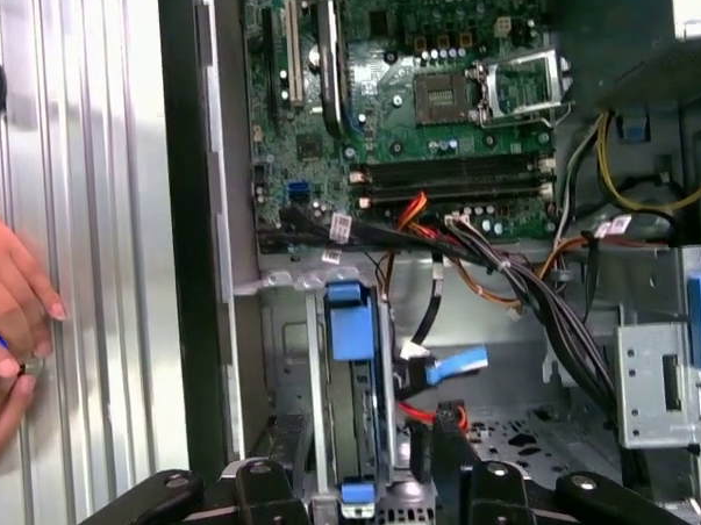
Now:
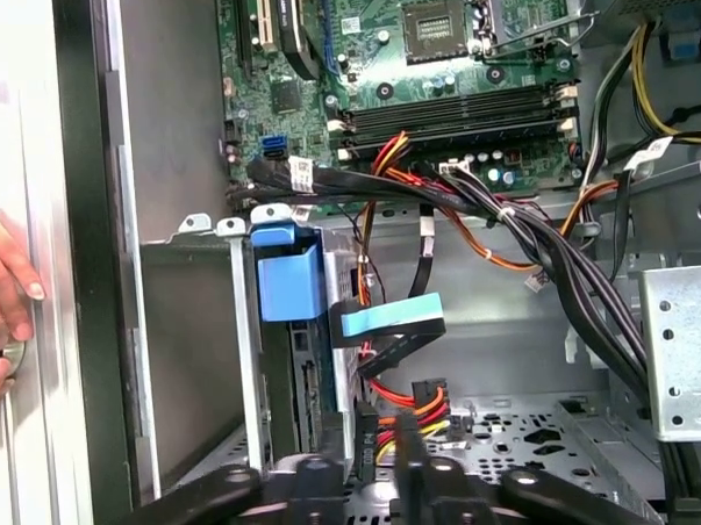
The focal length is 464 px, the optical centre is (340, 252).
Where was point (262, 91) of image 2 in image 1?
[287, 139]
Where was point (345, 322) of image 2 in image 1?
[429, 372]
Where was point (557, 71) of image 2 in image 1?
[539, 142]
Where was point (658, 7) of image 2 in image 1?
[618, 104]
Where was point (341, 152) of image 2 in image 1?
[362, 201]
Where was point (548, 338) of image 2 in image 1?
[522, 358]
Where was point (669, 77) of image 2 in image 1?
[622, 152]
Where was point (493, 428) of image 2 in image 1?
[481, 433]
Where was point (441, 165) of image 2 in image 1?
[446, 217]
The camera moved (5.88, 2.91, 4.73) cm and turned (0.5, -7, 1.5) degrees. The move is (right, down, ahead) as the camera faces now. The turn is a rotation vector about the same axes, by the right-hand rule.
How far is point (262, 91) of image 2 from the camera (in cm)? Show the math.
Match in image 1: (287, 139)
Lens distortion: small
With the camera's turn undone = (287, 139) rotated by (-0.5, 7, -1.5) degrees = (341, 145)
Parallax in x = 341 - 262 = 79 px
Pixels from centre = 341 - 340 = 1 px
Depth = (focal length * move right - pixels from centre * move ahead) / parallax = (464 * 5.88 - 1 * 4.73) / 79 = (2728.32 - 4.73) / 79 = 2723.59 / 79 = 34.5 cm
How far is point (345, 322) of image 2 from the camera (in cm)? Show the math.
Match in image 1: (429, 372)
Lens distortion: small
With the camera's turn undone = (429, 372) rotated by (-0.5, 7, -1.5) degrees = (493, 377)
Parallax in x = 493 - 345 = 148 px
Pixels from centre = 493 - 340 = 153 px
Depth = (focal length * move right - pixels from centre * move ahead) / parallax = (464 * 5.88 - 153 * 4.73) / 148 = (2728.32 - 723.69) / 148 = 2004.63 / 148 = 13.5 cm
